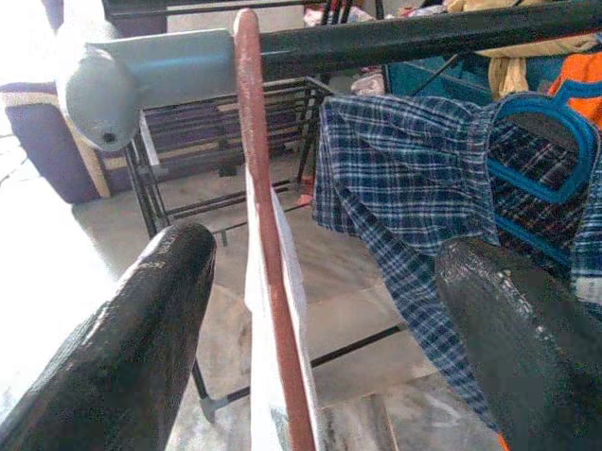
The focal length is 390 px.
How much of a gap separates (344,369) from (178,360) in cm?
89.0

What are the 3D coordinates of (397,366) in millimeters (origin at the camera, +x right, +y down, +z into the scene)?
(226, 332, 899)

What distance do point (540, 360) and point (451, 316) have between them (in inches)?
1.25

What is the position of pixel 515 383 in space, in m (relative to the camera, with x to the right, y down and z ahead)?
(0.038, 0.028, 0.068)

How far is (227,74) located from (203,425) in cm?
84.5

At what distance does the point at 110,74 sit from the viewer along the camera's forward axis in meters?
0.123

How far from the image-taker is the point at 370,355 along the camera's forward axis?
3.019ft

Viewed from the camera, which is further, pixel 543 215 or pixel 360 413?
pixel 360 413

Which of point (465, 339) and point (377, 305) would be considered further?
point (377, 305)

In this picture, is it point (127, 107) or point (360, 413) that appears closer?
point (127, 107)

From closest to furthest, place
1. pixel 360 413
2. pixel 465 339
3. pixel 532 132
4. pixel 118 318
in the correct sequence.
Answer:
pixel 118 318
pixel 465 339
pixel 532 132
pixel 360 413

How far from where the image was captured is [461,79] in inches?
30.50

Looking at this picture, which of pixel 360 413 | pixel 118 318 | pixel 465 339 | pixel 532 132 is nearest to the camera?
pixel 118 318

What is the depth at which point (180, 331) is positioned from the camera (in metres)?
0.072

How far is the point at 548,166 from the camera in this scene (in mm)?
281

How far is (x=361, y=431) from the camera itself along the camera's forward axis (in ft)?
2.612

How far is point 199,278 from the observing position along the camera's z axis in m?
0.083

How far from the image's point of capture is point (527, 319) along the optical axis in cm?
6.5

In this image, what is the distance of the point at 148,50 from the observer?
0.436 feet

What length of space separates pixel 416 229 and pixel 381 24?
20.5cm

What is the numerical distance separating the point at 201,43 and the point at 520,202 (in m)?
0.267

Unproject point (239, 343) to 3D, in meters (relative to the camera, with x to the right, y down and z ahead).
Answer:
(-0.156, 0.297, 0.965)

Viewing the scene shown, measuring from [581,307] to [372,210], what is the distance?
297 millimetres
